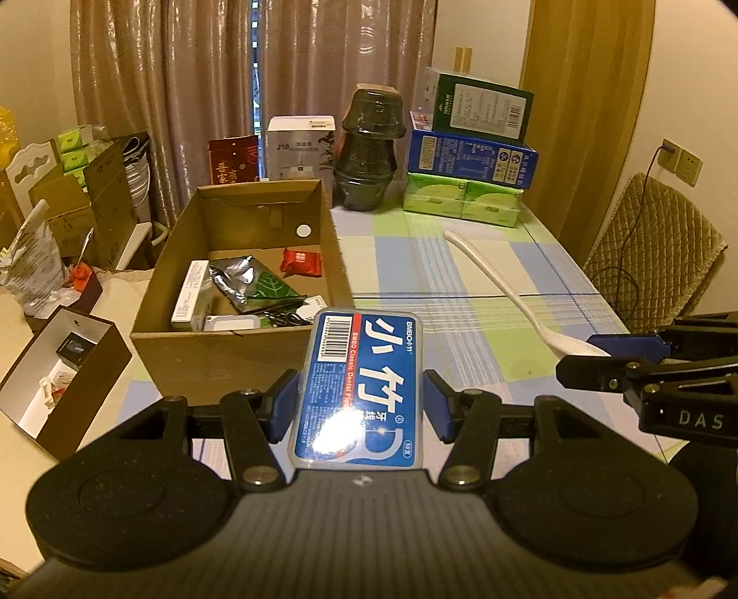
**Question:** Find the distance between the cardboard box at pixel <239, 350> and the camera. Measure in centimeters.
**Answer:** 28.9 cm

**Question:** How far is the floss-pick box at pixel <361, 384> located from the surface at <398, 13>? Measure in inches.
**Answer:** 66.2 in

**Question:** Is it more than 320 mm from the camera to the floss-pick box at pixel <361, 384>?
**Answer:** no

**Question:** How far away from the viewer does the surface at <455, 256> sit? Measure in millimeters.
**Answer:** 630 mm

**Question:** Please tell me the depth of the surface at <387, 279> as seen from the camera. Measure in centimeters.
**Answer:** 56.4 cm

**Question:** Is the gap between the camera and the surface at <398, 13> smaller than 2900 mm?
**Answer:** yes

